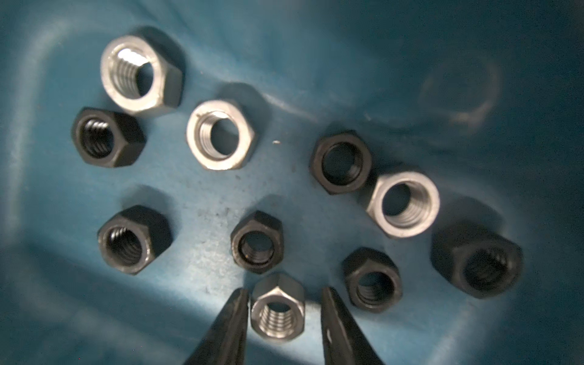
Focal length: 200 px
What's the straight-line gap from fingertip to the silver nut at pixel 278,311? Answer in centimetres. Roughly 0.8 cm.
